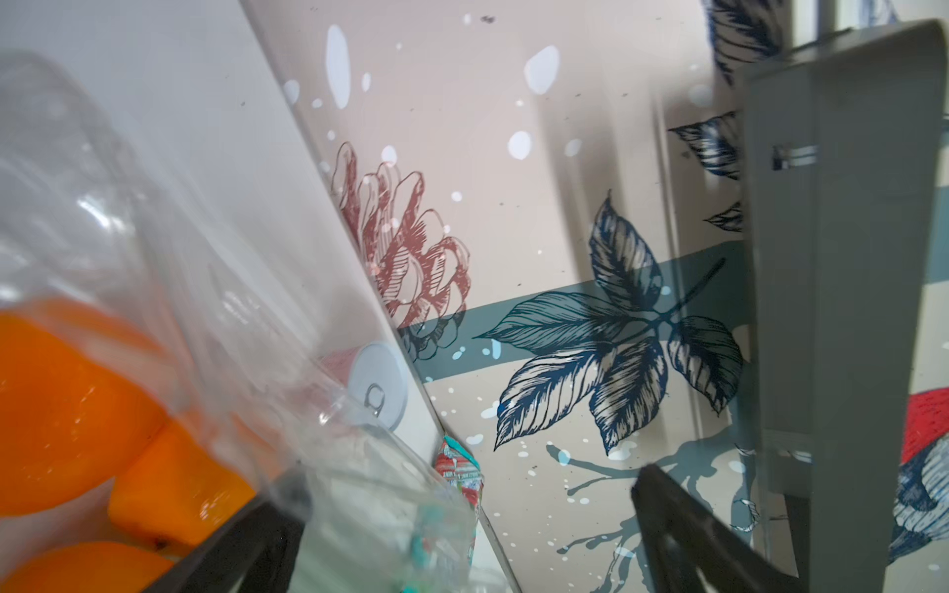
Input: Is the orange at pixel (97,567) left or right of the gripper, and by how much? Round it. Tell me briefly.
Output: Maybe 14 centimetres to the left.
Input: Work out whether, in its camera frame, the gripper shifts up or down to point straight at the orange at pixel (97,567). Tell me briefly.
Output: Camera frame says down.
